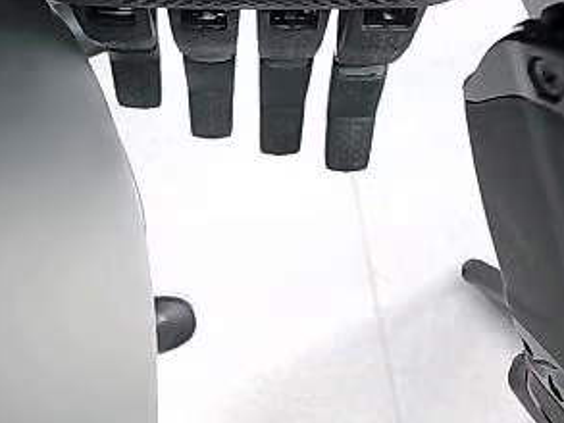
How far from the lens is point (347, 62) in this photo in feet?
0.45

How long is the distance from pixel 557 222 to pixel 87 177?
0.215ft

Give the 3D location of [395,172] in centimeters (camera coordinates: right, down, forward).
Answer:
(13.4, -4.8, 70.1)

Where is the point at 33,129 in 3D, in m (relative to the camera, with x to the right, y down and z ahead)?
(-0.036, -0.012, 0.082)

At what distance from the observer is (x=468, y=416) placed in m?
0.81

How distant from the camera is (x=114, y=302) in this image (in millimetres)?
88

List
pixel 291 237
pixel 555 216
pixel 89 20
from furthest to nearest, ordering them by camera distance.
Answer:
pixel 291 237 → pixel 89 20 → pixel 555 216

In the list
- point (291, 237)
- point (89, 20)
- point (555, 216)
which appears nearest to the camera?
point (555, 216)

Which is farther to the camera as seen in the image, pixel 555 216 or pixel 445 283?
pixel 445 283

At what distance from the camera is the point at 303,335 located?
69.5cm

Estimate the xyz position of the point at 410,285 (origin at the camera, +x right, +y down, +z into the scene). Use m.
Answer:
(0.158, 0.090, 0.738)

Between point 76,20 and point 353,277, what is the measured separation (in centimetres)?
62.0

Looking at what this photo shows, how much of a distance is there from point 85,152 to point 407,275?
26.59 inches

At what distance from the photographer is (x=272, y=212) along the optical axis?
2.150 feet

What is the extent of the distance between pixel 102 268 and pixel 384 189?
2.073ft

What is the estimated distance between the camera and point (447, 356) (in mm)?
778

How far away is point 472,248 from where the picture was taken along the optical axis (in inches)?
30.03

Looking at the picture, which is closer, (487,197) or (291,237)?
(487,197)

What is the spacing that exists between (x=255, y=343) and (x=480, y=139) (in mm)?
615

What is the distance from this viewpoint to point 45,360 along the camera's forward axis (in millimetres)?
77

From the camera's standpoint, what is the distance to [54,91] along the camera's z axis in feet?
0.29

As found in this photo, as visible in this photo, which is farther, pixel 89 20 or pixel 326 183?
pixel 326 183

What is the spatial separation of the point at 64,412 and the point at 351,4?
7.3cm
